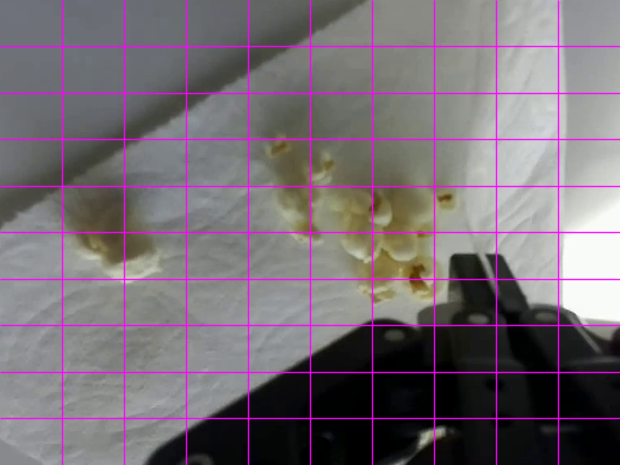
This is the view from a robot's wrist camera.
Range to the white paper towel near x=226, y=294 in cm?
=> 19.5 cm
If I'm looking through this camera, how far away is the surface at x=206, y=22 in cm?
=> 15.4 cm
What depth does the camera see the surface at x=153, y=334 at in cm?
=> 19.4 cm
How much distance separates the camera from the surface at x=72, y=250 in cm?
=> 17.3 cm
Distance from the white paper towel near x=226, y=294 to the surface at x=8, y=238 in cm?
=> 6.3 cm
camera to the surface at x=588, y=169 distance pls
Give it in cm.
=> 21.4 cm
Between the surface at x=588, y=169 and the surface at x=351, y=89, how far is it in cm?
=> 10.3 cm
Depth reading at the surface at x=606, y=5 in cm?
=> 18.3 cm
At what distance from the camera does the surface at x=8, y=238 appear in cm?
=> 16.6 cm
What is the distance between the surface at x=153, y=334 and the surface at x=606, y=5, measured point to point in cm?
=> 18.0 cm
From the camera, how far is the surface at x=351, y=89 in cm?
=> 17.3 cm
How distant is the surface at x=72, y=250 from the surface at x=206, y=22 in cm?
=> 7.3 cm
